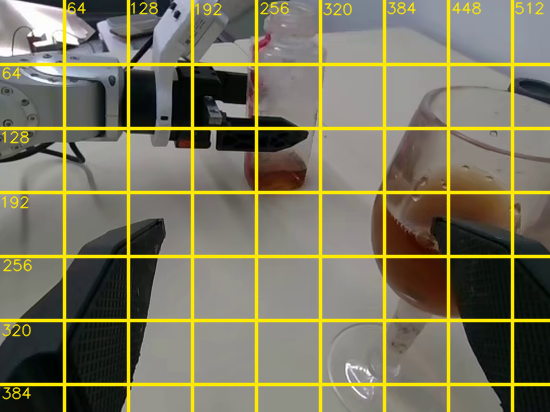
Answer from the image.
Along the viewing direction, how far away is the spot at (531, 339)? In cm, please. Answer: 7.0 cm
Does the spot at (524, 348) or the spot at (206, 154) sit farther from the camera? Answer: the spot at (206, 154)
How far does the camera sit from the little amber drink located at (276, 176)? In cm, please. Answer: 36.7 cm
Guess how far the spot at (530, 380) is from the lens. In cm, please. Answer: 7.0 cm
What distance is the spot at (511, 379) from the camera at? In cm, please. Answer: 7.5 cm
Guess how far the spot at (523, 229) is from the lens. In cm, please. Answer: 14.6 cm
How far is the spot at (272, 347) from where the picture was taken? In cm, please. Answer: 25.8 cm
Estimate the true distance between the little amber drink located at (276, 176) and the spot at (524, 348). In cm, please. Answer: 30.3 cm
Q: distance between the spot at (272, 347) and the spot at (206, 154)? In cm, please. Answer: 22.6 cm
